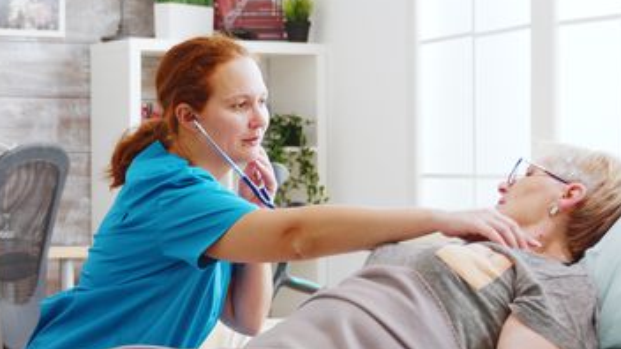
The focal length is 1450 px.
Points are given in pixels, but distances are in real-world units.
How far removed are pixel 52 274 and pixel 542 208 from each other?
2.86 meters

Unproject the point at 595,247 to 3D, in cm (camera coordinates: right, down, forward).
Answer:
(42, 11, 217)

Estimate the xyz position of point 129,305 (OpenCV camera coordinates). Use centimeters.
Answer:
(-29, 21, 229)

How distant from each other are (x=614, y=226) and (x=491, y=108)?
1994 mm

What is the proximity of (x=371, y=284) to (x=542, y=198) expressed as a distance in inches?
14.7

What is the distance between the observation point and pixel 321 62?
4.88 m

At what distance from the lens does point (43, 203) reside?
4.02 meters

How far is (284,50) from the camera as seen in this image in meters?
4.82

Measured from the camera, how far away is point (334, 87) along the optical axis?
16.1 feet

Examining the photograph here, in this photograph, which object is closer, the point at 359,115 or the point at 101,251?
the point at 101,251

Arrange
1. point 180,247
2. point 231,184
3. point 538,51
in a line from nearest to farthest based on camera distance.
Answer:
point 180,247, point 538,51, point 231,184

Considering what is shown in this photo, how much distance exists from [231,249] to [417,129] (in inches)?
92.0

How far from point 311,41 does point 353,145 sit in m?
0.47

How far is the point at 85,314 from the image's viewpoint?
233 cm

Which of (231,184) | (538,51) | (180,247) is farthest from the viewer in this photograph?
(231,184)

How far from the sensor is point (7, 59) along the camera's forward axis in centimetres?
484

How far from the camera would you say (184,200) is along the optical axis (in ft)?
7.15

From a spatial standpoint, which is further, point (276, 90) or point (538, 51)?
point (276, 90)

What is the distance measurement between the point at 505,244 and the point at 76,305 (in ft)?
2.34

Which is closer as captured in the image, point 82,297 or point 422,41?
point 82,297

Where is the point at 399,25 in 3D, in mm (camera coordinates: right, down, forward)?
(272, -457, 4492)

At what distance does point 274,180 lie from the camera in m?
2.58

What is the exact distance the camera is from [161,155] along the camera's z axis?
2321 millimetres
